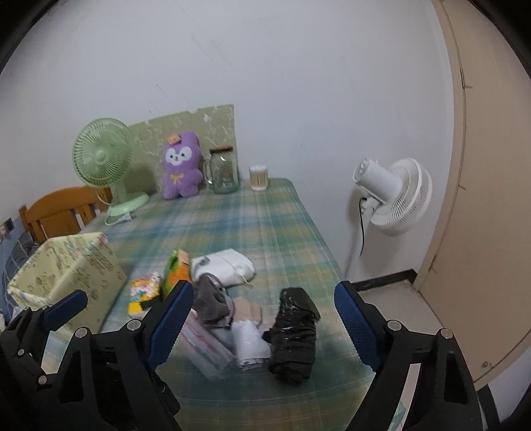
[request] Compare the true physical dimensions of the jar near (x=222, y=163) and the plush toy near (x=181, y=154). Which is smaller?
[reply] the jar
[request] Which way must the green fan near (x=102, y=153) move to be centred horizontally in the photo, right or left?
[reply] right
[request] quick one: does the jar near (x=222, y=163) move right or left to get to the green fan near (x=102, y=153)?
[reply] left
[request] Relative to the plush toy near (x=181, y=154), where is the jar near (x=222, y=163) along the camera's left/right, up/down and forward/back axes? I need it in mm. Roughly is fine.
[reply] right 137 mm; down 42 mm; back 7 mm
